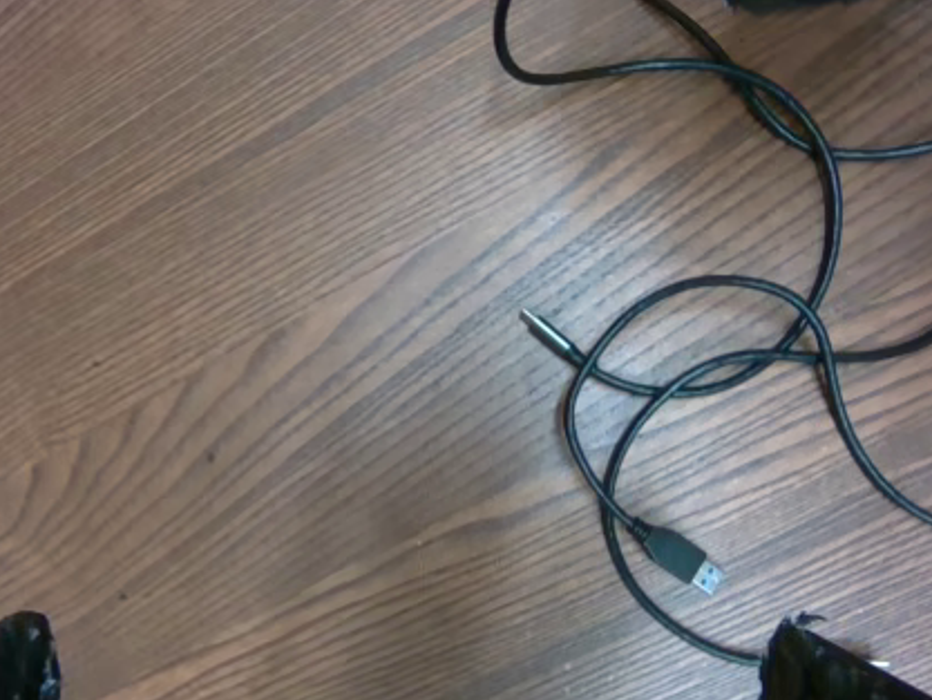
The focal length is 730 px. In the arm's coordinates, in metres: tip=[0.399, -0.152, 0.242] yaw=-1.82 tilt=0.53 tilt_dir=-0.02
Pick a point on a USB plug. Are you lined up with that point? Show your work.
USB plug: at (673, 553)
Where the gripper would land: (488, 507)
Offset right in the image ~ 0.083 m
Offset up in the image ~ -0.017 m
Image right, in the arm's axes = (cos(yaw), sin(yaw)) = (cos(-1.82), sin(-1.82)) = (-0.247, -0.969)
Image up, in the arm's axes = (-sin(yaw), cos(yaw)) = (0.969, -0.247)
Move = offset right * image right + offset up * image up = 0.083 * (-0.247, -0.969) + (-0.017) * (0.969, -0.247) = (-0.037, -0.076) m
Goal = tip + move = (0.399, -0.152) + (-0.037, -0.076) = (0.362, -0.228) m
Distance to move = sqrt((-0.037)**2 + (-0.076)**2) = 0.085 m
Lined up (within 0.02 m)? 0.085 >= 0.02, so no
